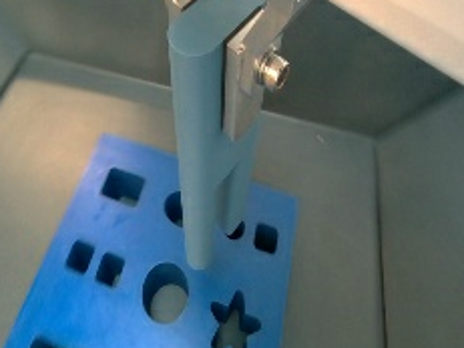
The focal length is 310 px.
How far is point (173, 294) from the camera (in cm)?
33.3
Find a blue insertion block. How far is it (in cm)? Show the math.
Location: (115, 322)
Edge pixels: (37, 277), (284, 307)
Size in the image = sqrt((284 - 37)**2 + (307 - 277)**2) = 249 px
Actual size ~ 23.0 cm
Distance from the camera = focal length * actual size / size in the image = 310 * 23.0 / 249 = 28.6 cm
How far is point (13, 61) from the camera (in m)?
0.48
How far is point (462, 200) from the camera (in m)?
0.31
